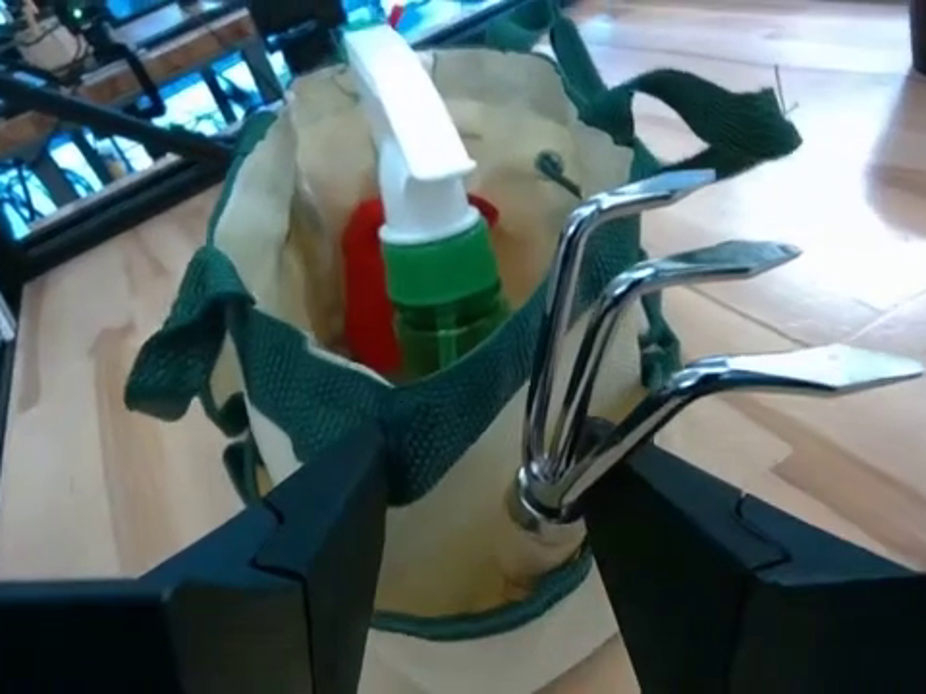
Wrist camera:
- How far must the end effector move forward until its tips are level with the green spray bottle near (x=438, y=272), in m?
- approx. 0.047 m
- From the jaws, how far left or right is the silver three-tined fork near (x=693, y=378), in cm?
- 2.5 cm right
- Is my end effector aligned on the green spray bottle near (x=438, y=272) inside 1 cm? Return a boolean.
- false
